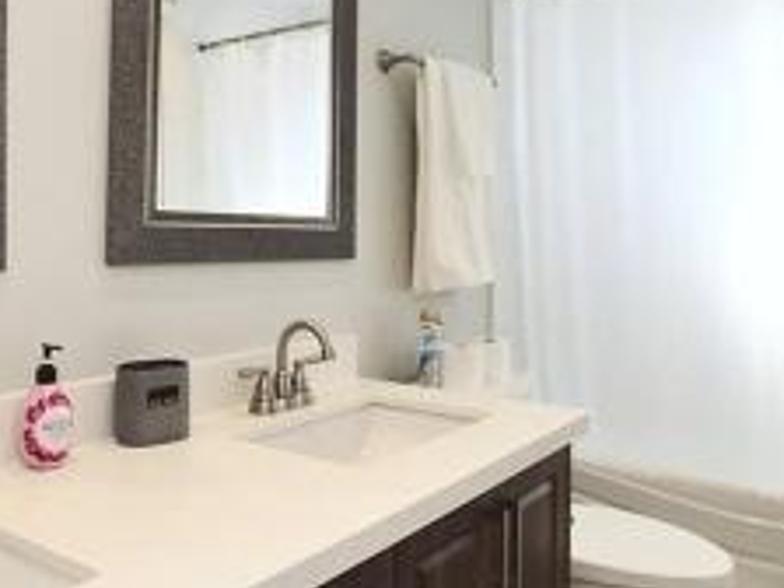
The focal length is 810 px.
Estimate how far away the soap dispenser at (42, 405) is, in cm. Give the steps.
Opposite edges: (54, 342), (42, 470)
Actual size ≈ 18.7 cm
Size in the image = √((54 - 42)² + (470 - 342)²) = 129 px
Distance = focal length · actual size / size in the image = 810 · 18.7 / 129 = 117.4 cm
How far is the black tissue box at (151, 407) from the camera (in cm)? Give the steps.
Opposite edges: (151, 358), (151, 446)
Actual size ≈ 14.4 cm
Size in the image = 446 - 358 = 88 px
Distance = focal length · actual size / size in the image = 810 · 14.4 / 88 = 132.5 cm
